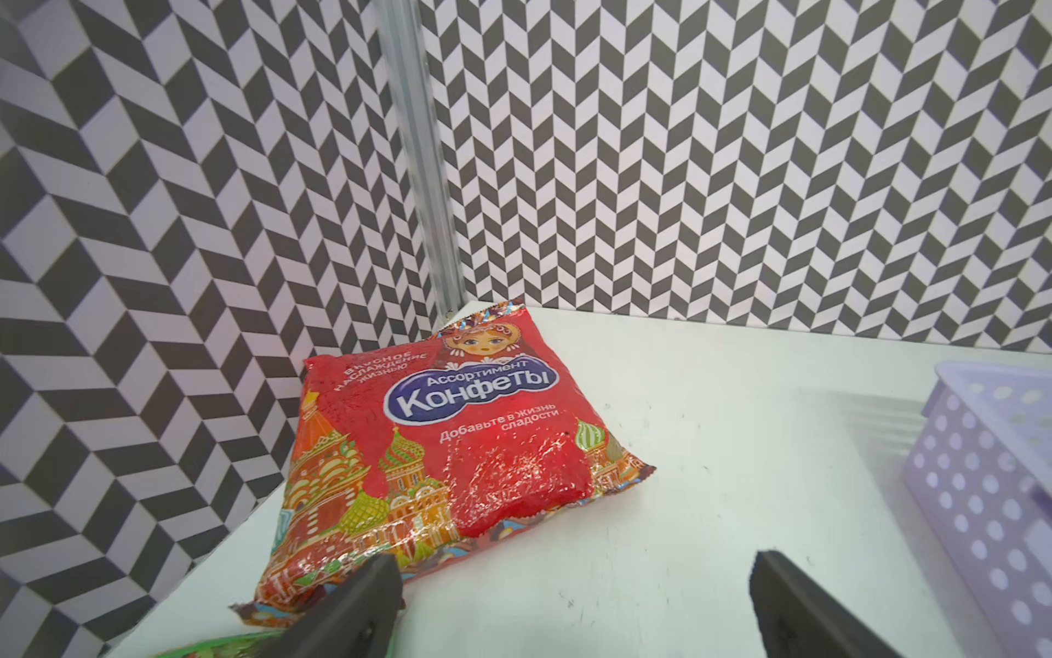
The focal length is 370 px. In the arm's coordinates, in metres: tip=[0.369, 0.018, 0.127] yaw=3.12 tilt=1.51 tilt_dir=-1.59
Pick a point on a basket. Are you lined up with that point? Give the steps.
Basket: pixel (981, 455)
Spot straight below the gripper: below the picture
Gap right in the picture: about 0.217 m
Gap up in the picture: about 0.082 m
Picture right, in the arm's axes = (cos(yaw), sin(yaw)) = (cos(3.12), sin(3.12)) = (-1.000, 0.022)
Picture up, in the arm's axes = (-sin(yaw), cos(yaw)) = (-0.022, -1.000)
Move = gap right * picture right + gap up * picture up = 0.217 * (-1.000, 0.022) + 0.082 * (-0.022, -1.000) = (-0.219, -0.077) m
New position = tip + move = (0.369, 0.018) + (-0.219, -0.077) = (0.150, -0.059) m
Length of the move = sqrt((-0.219)^2 + (-0.077)^2) = 0.232 m
Lined up (within 0.02 m)? 0.232 >= 0.02, so no
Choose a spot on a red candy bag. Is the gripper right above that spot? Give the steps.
Red candy bag: pixel (455, 437)
Spot straight below the gripper: below the picture
Gap right in the picture: about -0.069 m
Gap up in the picture: about 0.126 m
Picture right, in the arm's axes = (cos(yaw), sin(yaw)) = (cos(3.12), sin(3.12)) = (-1.000, 0.022)
Picture up, in the arm's axes = (-sin(yaw), cos(yaw)) = (-0.022, -1.000)
Move = gap right * picture right + gap up * picture up = -0.069 * (-1.000, 0.022) + 0.126 * (-0.022, -1.000) = (0.066, -0.128) m
New position = tip + move = (0.369, 0.018) + (0.066, -0.128) = (0.435, -0.110) m
Length of the move = sqrt(0.066^2 + (-0.128)^2) = 0.144 m
Lined up (within 0.02 m)? 0.144 >= 0.02, so no
